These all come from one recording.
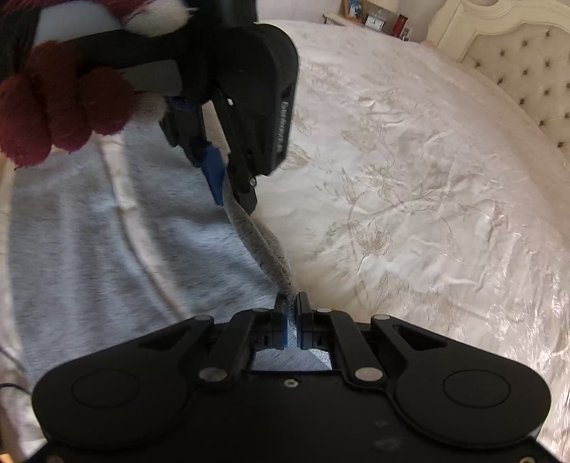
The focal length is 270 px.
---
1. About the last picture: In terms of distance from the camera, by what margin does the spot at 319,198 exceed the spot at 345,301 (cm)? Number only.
4.7
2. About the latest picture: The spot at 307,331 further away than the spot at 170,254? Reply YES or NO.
NO.
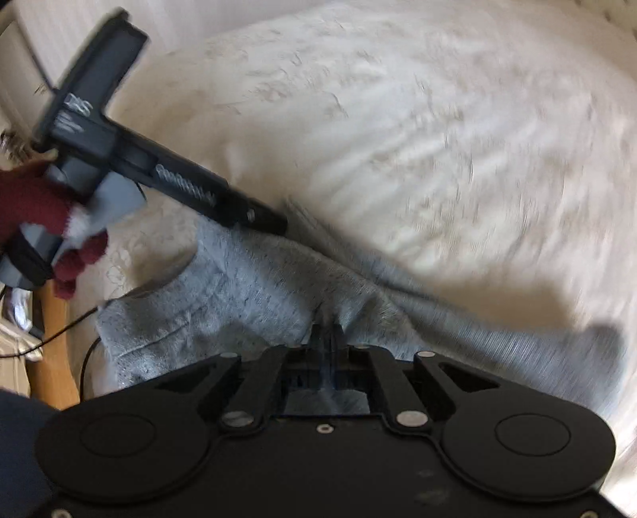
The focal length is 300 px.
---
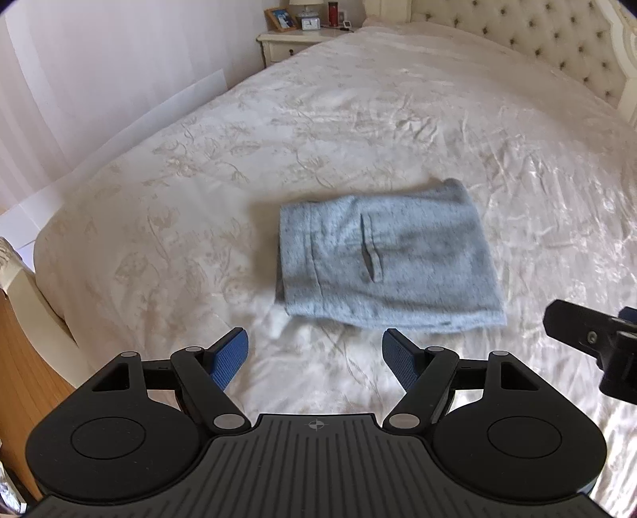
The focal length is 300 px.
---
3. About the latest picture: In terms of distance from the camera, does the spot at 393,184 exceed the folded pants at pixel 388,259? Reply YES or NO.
YES.
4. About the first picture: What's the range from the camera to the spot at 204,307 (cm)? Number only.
18.9
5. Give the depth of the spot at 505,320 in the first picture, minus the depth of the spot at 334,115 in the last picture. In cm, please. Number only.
-31.7
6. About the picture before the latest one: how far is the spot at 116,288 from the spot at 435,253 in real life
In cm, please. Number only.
28.9
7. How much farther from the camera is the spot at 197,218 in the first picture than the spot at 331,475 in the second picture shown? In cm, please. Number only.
18.2
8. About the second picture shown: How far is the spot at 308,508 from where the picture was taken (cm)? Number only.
3.6
